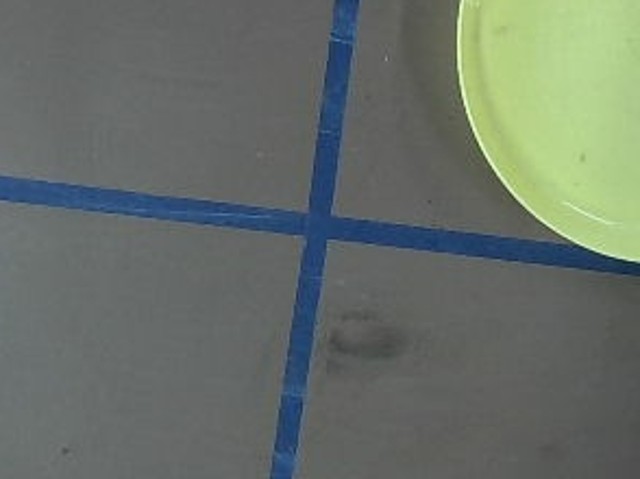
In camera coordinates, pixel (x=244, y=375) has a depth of 432 mm.
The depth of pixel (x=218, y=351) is 429 mm.
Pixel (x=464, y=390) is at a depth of 440 mm.
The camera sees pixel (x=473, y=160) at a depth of 419 mm.
